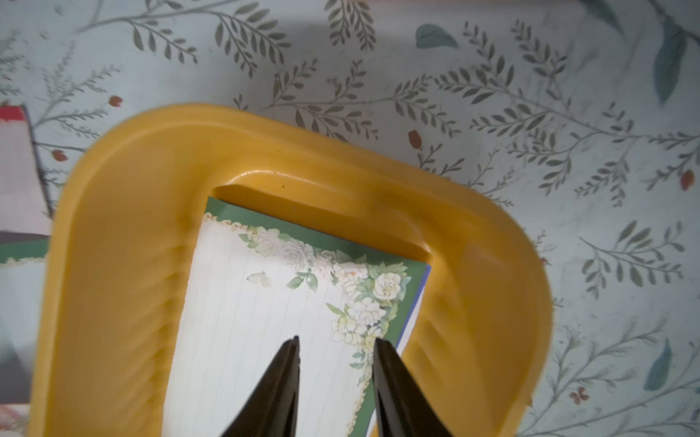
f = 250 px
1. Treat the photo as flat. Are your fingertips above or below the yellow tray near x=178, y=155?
Below
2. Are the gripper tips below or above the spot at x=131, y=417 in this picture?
Above
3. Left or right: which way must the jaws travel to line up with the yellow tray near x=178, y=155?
Left
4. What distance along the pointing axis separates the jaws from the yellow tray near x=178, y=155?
1.2 in
